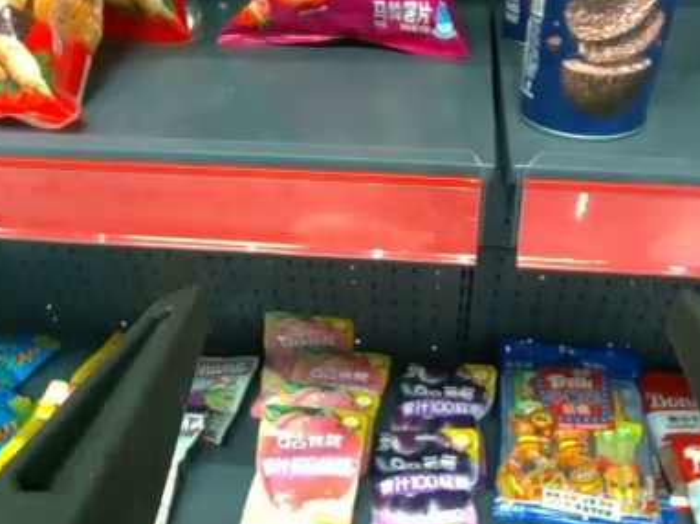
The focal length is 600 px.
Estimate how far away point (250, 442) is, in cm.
67.0
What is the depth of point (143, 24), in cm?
41.9
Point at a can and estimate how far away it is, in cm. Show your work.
Pixel: (594, 43)
Edges: (525, 54), (656, 71)
Span in the image = √((656 − 525)² + (71 − 54)²) = 132 px
Real span ≈ 6.2 cm
Depth = focal length × real span / span in the image = 600 × 6.2 / 132 = 28.2 cm
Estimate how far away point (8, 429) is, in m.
0.693
